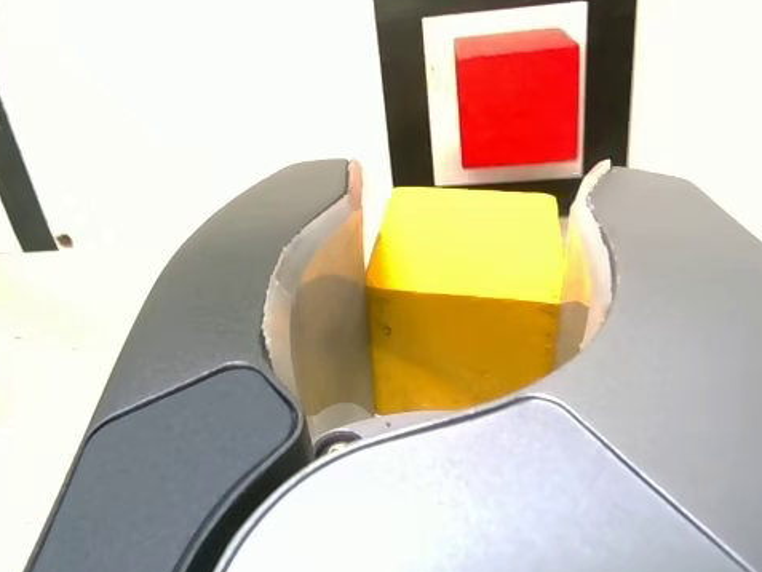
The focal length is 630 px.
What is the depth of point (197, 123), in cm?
27.0
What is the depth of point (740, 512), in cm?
5.2
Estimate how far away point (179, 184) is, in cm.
28.4
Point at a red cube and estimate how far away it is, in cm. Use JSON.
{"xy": [516, 75], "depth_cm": 20.7}
